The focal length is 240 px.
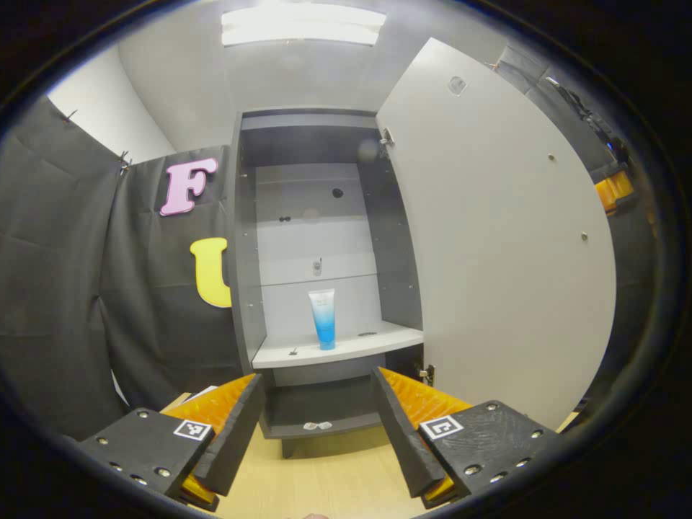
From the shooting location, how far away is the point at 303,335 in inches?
24.66

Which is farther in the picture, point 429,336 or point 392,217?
point 392,217

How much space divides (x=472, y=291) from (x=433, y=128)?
0.31 meters

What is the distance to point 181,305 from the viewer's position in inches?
28.73

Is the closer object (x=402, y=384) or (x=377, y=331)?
(x=402, y=384)

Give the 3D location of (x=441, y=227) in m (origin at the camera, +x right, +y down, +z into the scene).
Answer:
(0.168, -0.063, 0.375)

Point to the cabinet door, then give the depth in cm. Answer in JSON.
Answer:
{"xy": [497, 238], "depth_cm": 25.4}

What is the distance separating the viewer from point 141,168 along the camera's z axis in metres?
0.79

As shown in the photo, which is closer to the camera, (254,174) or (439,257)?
(439,257)

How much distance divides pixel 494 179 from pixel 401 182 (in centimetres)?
26.9

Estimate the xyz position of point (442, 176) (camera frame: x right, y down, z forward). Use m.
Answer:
(0.168, -0.157, 0.344)

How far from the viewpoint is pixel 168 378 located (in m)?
0.64

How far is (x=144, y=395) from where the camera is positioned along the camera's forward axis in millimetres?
547

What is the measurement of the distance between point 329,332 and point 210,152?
118.3 cm

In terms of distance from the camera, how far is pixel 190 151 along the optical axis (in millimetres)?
917

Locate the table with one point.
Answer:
[324, 483]

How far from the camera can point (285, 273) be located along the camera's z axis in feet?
2.29

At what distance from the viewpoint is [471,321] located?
30.4 centimetres

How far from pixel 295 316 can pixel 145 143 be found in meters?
2.22
